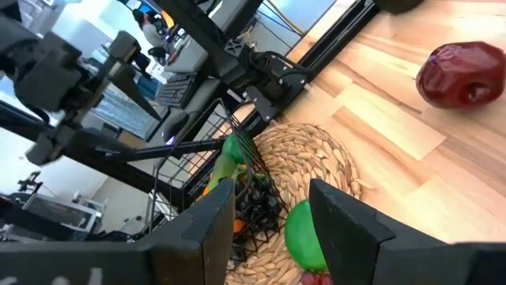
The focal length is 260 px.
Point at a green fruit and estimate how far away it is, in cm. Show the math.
Location: (301, 238)
Opposite edges: (293, 208), (310, 270)
Span in the image = √((310 - 293)² + (270 - 208)²) = 64 px
Physical span ≈ 7.1 cm
Depth = focal length × physical span / span in the image = 260 × 7.1 / 64 = 28.8 cm
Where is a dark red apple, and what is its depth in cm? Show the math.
Location: (461, 75)
Opposite edges: (460, 43), (460, 108)
Span in the image = 108 - 43 = 65 px
Physical span ≈ 7.0 cm
Depth = focal length × physical span / span in the image = 260 × 7.0 / 65 = 28.0 cm
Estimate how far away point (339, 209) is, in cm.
7.8
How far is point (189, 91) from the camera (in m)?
0.92
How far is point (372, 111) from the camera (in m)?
0.40
